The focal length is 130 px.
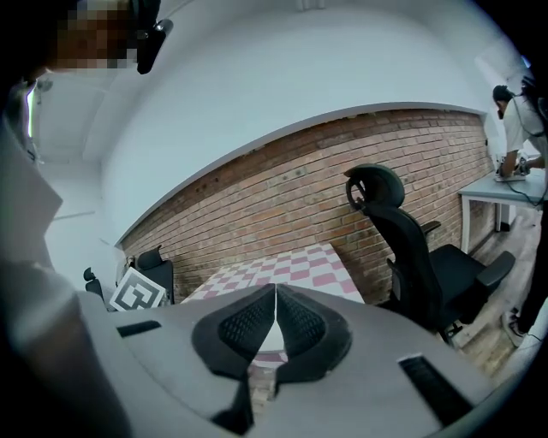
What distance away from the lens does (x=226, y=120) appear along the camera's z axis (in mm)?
627

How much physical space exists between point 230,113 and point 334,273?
3.195ft

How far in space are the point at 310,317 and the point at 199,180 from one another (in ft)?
3.466

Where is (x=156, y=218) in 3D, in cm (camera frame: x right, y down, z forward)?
(-121.1, -1.1, 105.0)

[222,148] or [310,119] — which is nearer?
[310,119]

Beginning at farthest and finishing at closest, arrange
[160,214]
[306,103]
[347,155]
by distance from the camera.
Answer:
1. [160,214]
2. [347,155]
3. [306,103]

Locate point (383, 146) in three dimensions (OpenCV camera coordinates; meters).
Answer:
(0.663, -0.447, 0.593)

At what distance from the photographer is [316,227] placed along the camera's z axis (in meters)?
0.756

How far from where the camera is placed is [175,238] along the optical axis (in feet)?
3.350

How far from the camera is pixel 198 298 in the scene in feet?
1.789

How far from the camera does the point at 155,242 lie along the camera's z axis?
111.5cm

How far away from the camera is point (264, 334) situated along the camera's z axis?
83mm

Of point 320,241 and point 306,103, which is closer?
point 306,103

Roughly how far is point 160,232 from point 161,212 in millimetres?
212

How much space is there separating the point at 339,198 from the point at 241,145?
0.626m

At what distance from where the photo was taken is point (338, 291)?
34.1cm

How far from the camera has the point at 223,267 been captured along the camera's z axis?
35.80 inches

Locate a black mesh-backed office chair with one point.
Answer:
(412, 249)
